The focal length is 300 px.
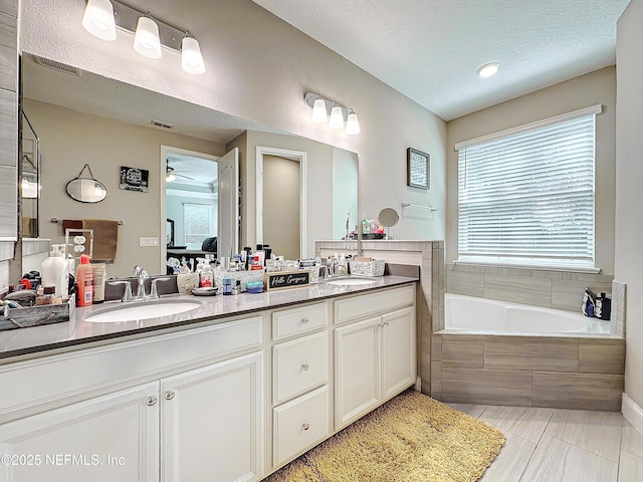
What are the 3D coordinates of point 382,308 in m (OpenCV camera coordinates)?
(0.37, 0.41, 1.83)

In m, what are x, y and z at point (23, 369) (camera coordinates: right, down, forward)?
(-0.76, 0.33, 0.77)

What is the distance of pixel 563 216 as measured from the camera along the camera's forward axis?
2711 mm

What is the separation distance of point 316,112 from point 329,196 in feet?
2.00

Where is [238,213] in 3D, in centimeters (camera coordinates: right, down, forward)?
(-51, -17, 187)

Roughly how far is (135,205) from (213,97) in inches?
29.5

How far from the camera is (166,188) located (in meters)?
1.59

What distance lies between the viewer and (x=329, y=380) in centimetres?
154

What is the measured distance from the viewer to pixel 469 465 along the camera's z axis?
1.43m

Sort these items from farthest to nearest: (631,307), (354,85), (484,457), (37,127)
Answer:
(354,85) → (631,307) → (484,457) → (37,127)

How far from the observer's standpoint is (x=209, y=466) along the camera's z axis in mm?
1104

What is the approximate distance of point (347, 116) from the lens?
2.48m

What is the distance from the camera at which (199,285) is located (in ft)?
5.21

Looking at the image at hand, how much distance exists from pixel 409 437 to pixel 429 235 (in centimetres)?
214

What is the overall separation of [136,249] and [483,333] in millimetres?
2139

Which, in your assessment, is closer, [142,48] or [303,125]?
[142,48]

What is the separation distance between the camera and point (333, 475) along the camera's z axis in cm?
137

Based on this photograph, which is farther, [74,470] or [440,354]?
[440,354]

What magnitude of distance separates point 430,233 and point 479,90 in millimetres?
1459

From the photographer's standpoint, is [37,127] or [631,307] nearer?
[37,127]

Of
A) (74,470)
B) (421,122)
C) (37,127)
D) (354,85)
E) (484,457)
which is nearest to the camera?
(74,470)

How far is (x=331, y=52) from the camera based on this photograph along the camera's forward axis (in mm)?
2363

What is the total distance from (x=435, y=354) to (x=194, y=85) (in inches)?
87.8
